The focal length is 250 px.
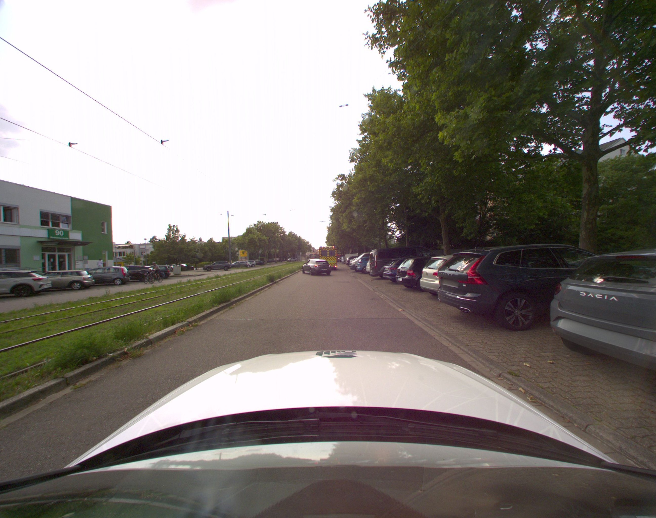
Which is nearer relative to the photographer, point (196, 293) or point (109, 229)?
point (196, 293)

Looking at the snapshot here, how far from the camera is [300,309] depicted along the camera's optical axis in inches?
288

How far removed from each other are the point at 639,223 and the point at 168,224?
5401 cm

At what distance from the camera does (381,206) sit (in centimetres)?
1733

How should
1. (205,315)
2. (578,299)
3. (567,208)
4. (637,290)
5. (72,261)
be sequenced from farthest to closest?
1. (72,261)
2. (567,208)
3. (205,315)
4. (578,299)
5. (637,290)

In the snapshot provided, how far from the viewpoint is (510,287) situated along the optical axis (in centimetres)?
503

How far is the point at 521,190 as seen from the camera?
1713cm

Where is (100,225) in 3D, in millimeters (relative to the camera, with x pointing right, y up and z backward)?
(-30031, 4074, -31798)

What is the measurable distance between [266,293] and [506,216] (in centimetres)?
2368

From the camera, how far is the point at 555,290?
3.50 m

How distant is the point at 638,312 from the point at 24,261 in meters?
38.9

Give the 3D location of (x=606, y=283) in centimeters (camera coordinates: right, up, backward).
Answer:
(316, -30, -283)

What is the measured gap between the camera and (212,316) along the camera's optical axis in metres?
6.62

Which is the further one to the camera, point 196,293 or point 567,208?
point 567,208

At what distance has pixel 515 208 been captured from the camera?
74.7ft

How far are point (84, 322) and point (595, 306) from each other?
10.4 metres

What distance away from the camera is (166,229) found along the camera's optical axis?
41716 millimetres

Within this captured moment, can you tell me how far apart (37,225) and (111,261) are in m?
9.12

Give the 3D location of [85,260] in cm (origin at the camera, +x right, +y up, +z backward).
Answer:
(-2974, -32, -2954)

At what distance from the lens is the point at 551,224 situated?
26.0 m

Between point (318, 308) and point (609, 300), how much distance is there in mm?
6115

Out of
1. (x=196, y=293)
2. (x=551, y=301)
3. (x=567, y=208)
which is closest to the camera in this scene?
(x=551, y=301)
